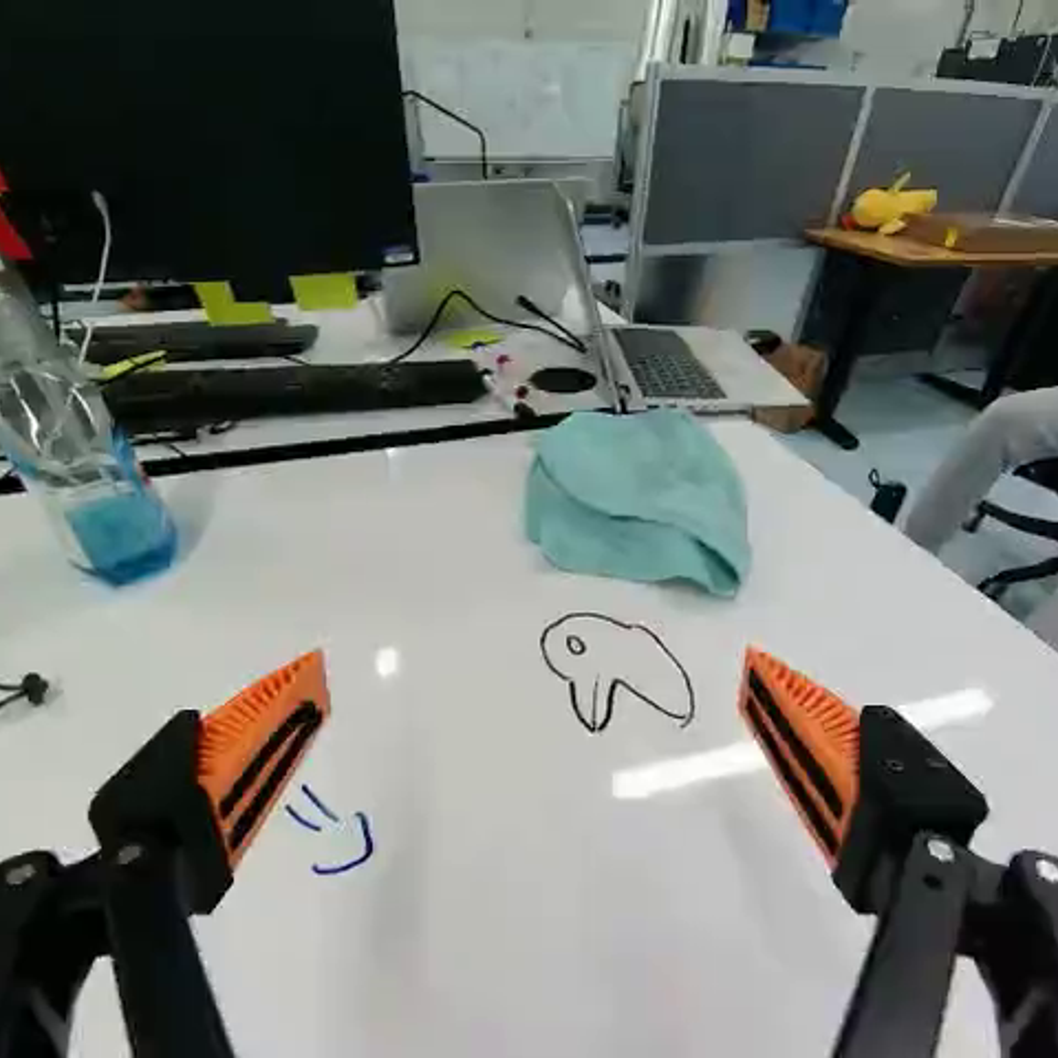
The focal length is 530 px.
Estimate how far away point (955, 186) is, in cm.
225.7
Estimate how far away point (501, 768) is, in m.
0.288
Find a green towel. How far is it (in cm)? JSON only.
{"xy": [631, 494], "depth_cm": 44.7}
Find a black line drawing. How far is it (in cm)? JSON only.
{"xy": [602, 655], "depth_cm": 35.0}
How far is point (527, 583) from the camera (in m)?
0.406
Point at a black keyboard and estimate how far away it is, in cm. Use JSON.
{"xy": [150, 397], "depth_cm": 58.5}
